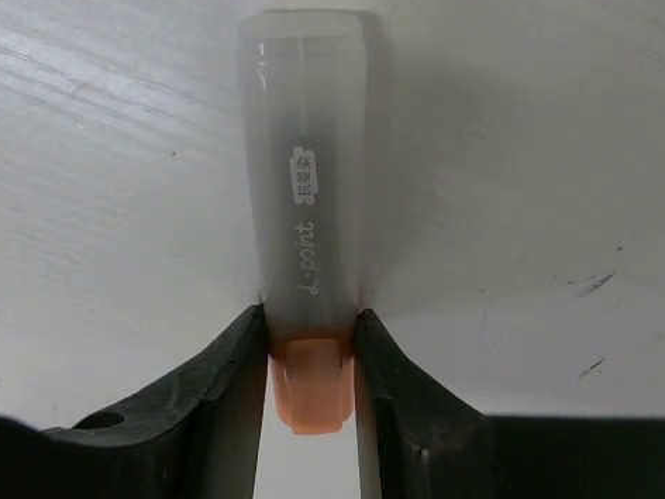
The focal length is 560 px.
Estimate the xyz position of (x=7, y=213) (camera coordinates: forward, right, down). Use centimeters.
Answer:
(13.0, -7.7, -0.8)

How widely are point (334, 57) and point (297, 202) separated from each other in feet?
0.098

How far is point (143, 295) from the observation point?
0.147 m

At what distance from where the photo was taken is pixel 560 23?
9.9 centimetres

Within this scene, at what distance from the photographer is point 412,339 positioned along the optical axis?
0.157 m

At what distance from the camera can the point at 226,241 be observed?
13.4cm

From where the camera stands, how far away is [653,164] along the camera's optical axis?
0.118 meters

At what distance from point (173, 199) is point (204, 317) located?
40 millimetres

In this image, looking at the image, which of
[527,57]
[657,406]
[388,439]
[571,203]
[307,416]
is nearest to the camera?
[388,439]

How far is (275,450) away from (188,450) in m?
0.136

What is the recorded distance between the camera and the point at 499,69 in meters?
0.105

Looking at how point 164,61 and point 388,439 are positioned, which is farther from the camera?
point 164,61

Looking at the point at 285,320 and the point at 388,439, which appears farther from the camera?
the point at 285,320

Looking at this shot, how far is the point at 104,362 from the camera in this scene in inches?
6.53

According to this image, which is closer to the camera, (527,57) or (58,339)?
(527,57)

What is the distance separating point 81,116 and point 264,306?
0.060m

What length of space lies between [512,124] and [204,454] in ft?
0.278

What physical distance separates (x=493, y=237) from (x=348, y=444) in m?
0.100

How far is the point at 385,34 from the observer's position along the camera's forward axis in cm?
10.1

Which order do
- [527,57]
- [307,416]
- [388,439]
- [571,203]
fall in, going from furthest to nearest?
[307,416]
[571,203]
[527,57]
[388,439]

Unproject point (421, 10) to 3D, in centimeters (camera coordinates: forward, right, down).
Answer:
(9.8, 1.6, -4.3)

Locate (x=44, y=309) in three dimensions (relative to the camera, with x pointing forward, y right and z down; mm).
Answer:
(151, -79, 16)

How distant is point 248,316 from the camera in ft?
0.440
